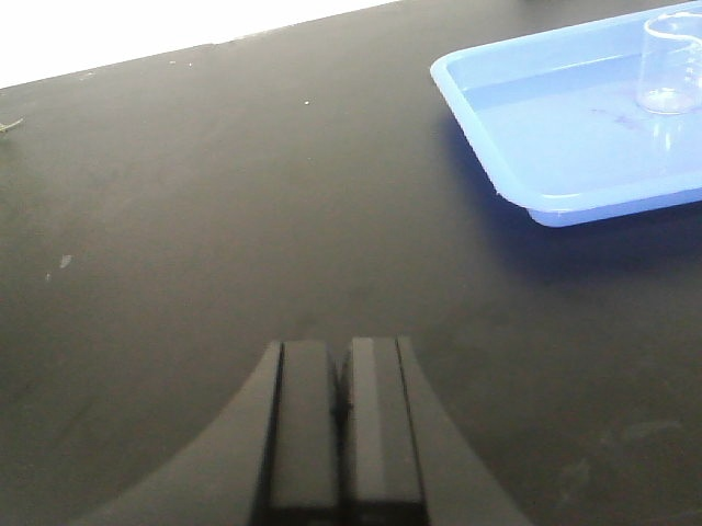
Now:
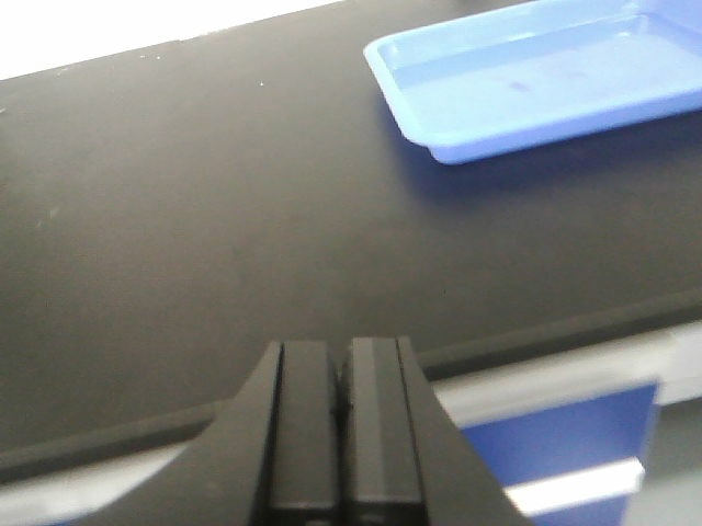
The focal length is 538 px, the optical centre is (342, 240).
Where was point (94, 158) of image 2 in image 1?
[115, 189]
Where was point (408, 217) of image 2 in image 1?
[505, 304]
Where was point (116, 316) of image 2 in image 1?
[130, 426]
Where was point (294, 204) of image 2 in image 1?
[352, 271]
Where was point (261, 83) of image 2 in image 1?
[305, 101]
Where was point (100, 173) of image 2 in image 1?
[120, 210]
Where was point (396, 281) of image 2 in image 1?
[499, 408]
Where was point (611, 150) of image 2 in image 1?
out of view
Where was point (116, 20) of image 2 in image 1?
[146, 21]
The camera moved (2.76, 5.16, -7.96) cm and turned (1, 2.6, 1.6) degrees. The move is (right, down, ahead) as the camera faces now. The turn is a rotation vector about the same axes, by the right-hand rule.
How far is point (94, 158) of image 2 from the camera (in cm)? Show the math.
In image 1: (115, 189)
Lens distortion: small
With the camera's turn undone = (115, 189) rotated by (-1, -2.6, -1.6) degrees = (85, 204)
Disparity in y = 204 - 158 = 46 px
Pixels from centre = 204 - 240 = -36 px
Depth = (focal length × move down - pixels from centre × move ahead) / disparity = (538 × 5.16 - (-36) × (-7.96)) / 46 = (2776.08 - 286.56) / 46 = 2489.52 / 46 = 54.1 cm
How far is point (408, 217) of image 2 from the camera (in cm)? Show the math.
In image 1: (505, 304)
Lens distortion: small
With the camera's turn undone = (505, 304) rotated by (-1, -2.6, -1.6) degrees = (481, 308)
Disparity in y = 308 - 217 = 91 px
Pixels from centre = 308 - 240 = 68 px
Depth = (focal length × move down - pixels from centre × move ahead) / disparity = (538 × 5.16 - 68 × (-7.96)) / 91 = (2776.08 - (-541.28)) / 91 = 3317.36 / 91 = 36.5 cm
